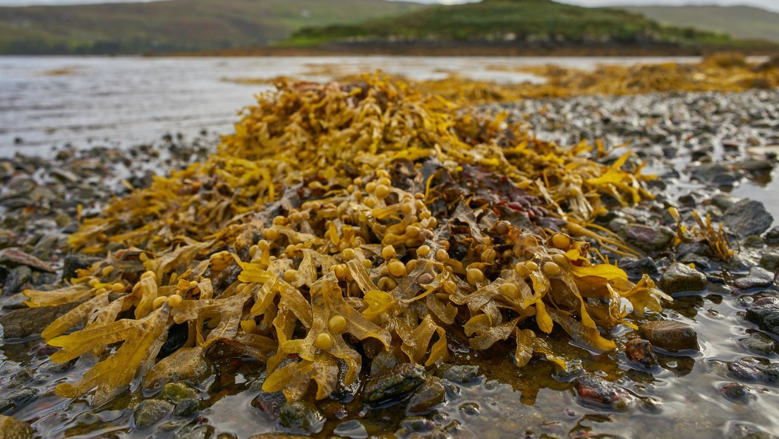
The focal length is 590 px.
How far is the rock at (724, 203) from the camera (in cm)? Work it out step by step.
Endpoints: (710, 202), (741, 199)
Physical size ≈ 4.0 cm
Apparent size = √((741 - 710)² + (202 - 199)²) = 31 px
Depth = focal length × physical size / apparent size = 590 × 4.0 / 31 = 76.1 cm
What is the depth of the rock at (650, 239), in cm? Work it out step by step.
Endpoints: (622, 235), (672, 241)
Physical size ≈ 5.4 cm
Apparent size = √((672 - 622)² + (241 - 235)²) = 50 px
Depth = focal length × physical size / apparent size = 590 × 5.4 / 50 = 63.7 cm
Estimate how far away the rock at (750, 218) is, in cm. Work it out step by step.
Endpoints: (721, 217), (773, 217)
Physical size ≈ 5.9 cm
Apparent size = 773 - 721 = 52 px
Depth = focal length × physical size / apparent size = 590 × 5.9 / 52 = 66.9 cm
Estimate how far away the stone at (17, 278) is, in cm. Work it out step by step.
Endpoints: (29, 267), (3, 293)
Physical size ≈ 4.1 cm
Apparent size = √((29 - 3)² + (293 - 267)²) = 37 px
Depth = focal length × physical size / apparent size = 590 × 4.1 / 37 = 65.4 cm
